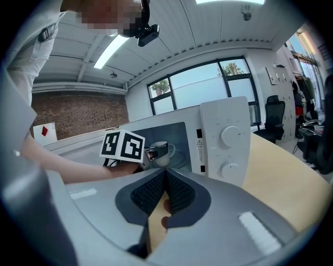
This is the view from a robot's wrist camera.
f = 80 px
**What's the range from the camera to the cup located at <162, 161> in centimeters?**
31

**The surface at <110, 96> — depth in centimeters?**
255

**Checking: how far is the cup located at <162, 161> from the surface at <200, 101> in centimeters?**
241

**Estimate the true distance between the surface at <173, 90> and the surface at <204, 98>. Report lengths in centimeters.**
107

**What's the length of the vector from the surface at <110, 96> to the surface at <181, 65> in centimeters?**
286

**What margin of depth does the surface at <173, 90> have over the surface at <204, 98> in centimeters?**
37

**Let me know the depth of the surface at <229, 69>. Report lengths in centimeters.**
160

